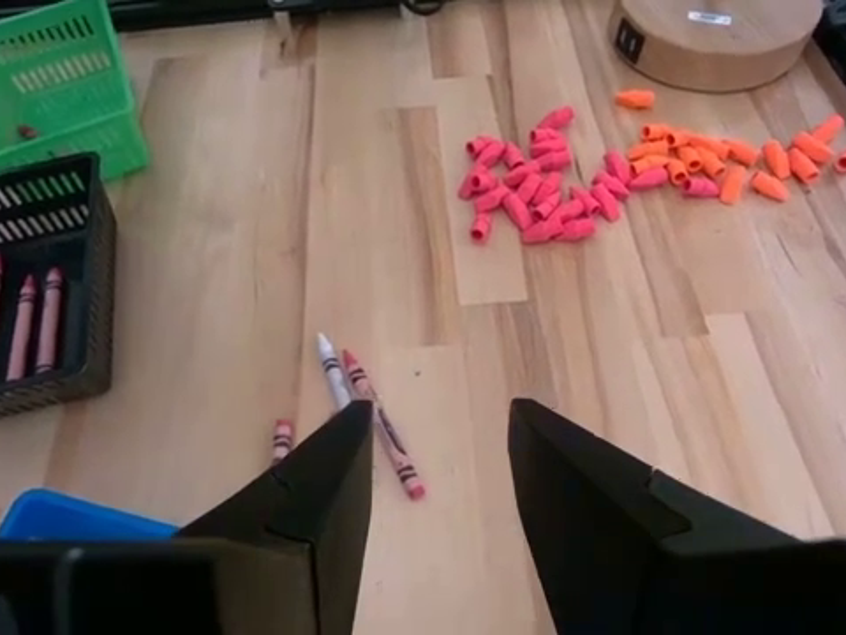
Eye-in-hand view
claw alignment to the blue basket at [50, 517]:
Left 15.9 cm and down 11.0 cm
the blue basket at [50, 517] depth estimate:
24.6 cm
lateral correction for the black basket at [30, 212]:
Left 24.5 cm
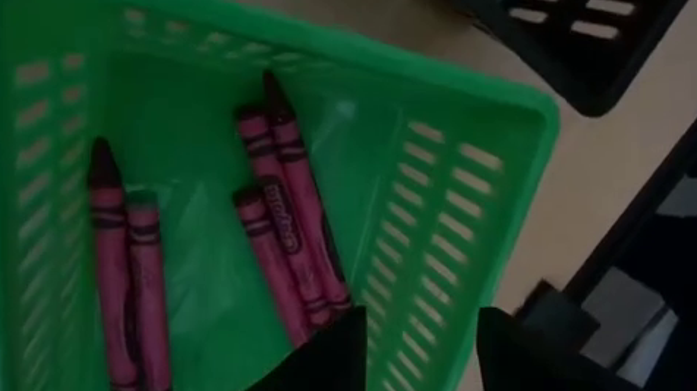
claw alignment to the green basket at [126, 60]:
Left 7.5 cm and up 5.9 cm
the magenta-red crayon at [248, 198] depth estimate:
14.2 cm
lateral correction for the black basket at [582, 28]:
Right 4.7 cm
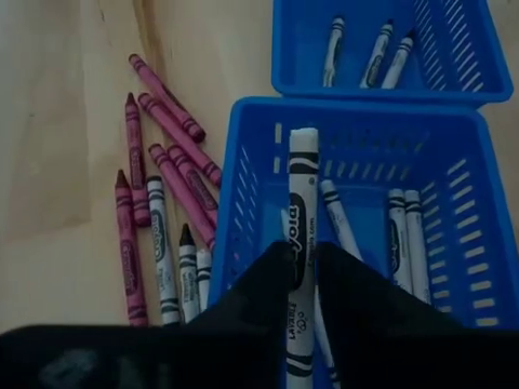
claw alignment to the red crayon at [208, 166]:
Left 4.8 cm and up 0.3 cm
the red crayon at [208, 166] depth estimate:
20.1 cm
lateral correction for the magenta crayon at [188, 123]:
Left 6.2 cm
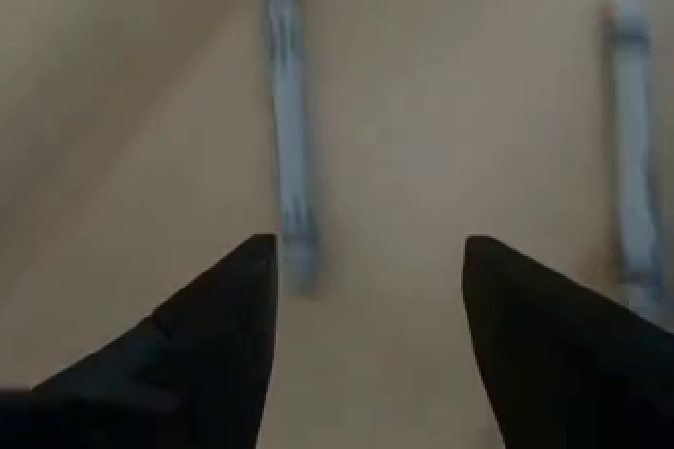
claw alignment to the pale grey-silver crayon at [284, 24]:
Left 1.9 cm and up 3.2 cm
the pale grey-silver crayon at [284, 24] depth estimate:
15.8 cm
